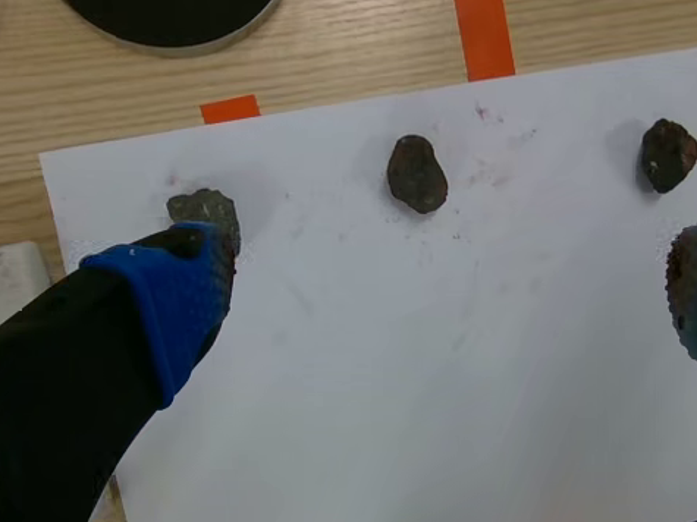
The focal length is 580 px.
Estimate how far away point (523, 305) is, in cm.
23.9
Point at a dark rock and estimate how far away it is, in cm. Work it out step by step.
Location: (415, 175)
Opposite edges: (399, 140), (429, 211)
Apparent size = sqrt((429 - 399)**2 + (211 - 140)**2) = 77 px
True size ~ 2.9 cm
Depth = focal length * true size / apparent size = 580 * 2.9 / 77 = 21.8 cm
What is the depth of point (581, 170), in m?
0.240
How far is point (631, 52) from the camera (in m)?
0.241
